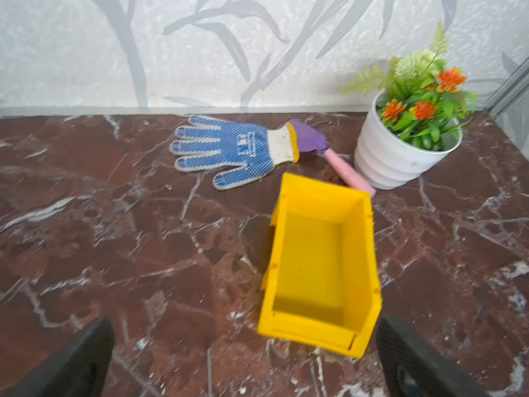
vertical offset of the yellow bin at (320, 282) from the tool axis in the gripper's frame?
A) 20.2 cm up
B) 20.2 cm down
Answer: B
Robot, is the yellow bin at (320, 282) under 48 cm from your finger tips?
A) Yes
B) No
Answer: A
